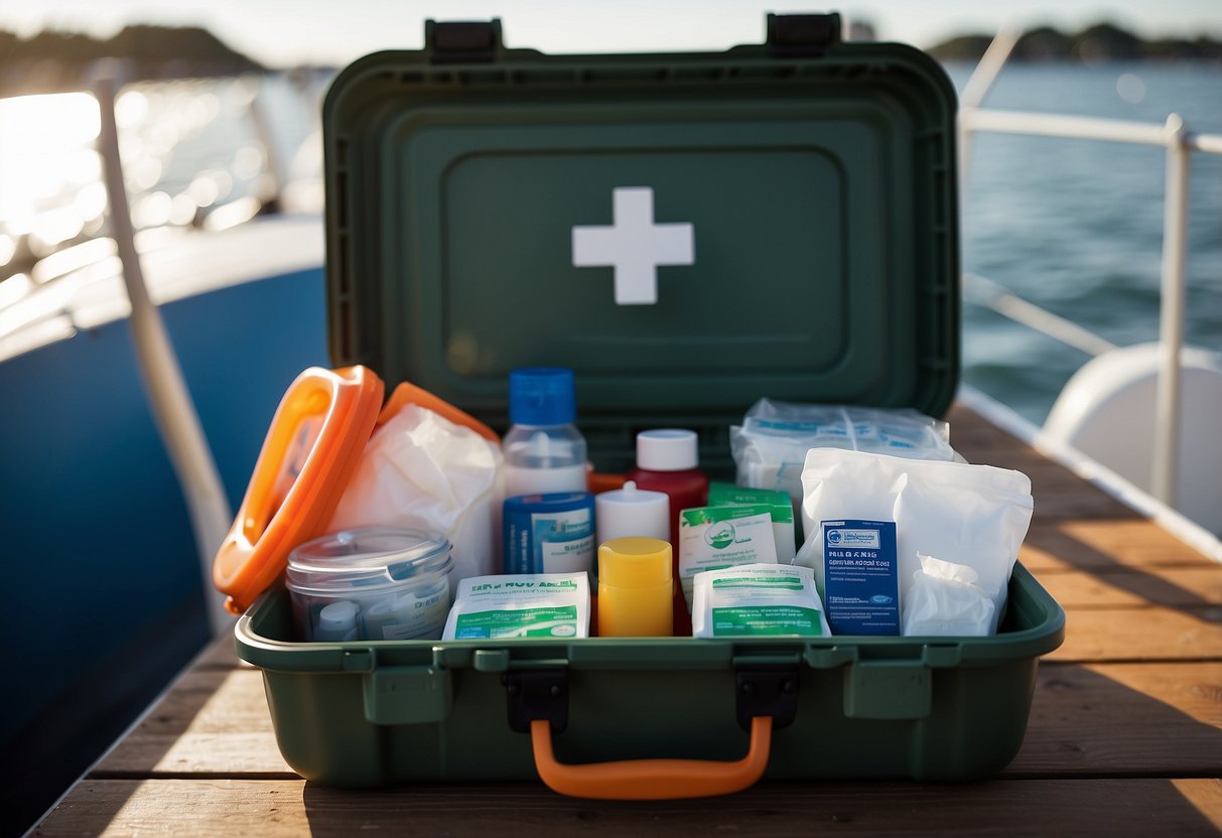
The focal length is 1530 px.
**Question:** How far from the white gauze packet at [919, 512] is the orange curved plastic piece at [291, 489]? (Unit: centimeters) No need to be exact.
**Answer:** 28 cm

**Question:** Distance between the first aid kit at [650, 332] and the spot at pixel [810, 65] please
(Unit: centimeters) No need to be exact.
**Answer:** 18 cm

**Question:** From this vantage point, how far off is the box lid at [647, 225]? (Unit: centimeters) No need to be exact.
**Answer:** 87 cm

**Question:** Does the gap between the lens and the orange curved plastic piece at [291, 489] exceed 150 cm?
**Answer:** Nope

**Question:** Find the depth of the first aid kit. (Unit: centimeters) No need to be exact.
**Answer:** 89 cm

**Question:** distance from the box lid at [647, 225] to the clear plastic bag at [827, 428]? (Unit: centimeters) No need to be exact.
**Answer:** 16 cm

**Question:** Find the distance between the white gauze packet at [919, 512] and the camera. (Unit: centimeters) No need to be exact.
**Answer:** 67 cm

